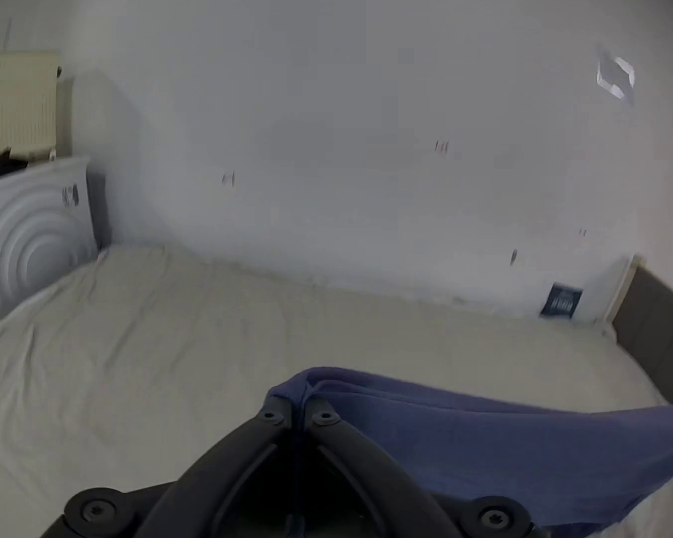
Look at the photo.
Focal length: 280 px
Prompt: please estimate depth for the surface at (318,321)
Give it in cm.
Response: 65 centimeters

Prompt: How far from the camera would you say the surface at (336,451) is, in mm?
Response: 70 millimeters

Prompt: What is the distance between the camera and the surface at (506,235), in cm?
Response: 84 centimeters

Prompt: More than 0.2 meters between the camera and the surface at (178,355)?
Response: Yes

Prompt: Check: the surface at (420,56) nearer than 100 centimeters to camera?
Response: Yes

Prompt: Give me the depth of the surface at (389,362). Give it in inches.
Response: 22 inches

